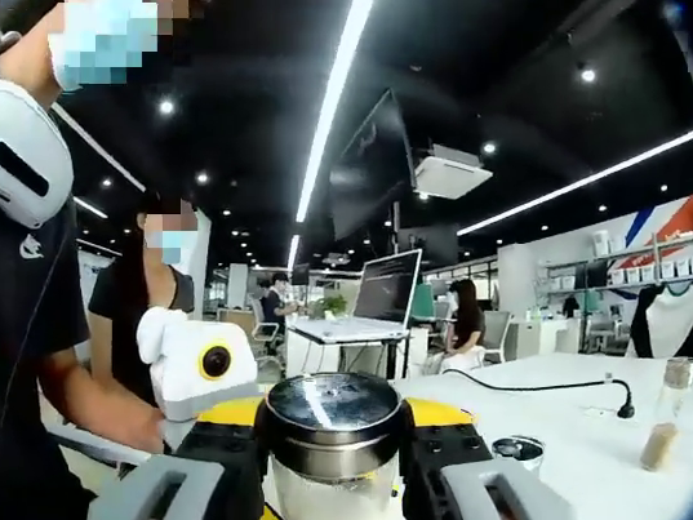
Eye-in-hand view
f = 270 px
The depth at the lid at (332, 421) is 0.08 metres.
The depth at point (321, 363) is 2.00 metres.
Out of point (399, 276) and point (133, 389), closest to the camera is point (133, 389).
The depth of point (280, 421) is 0.08 metres.
The range from the camera to point (352, 85) is 2.32 metres.
The z-distance from the camera to point (565, 244) is 4.01 metres.
The straight-line distance between point (352, 85) and the lid at (332, 421) is 2.87 metres.
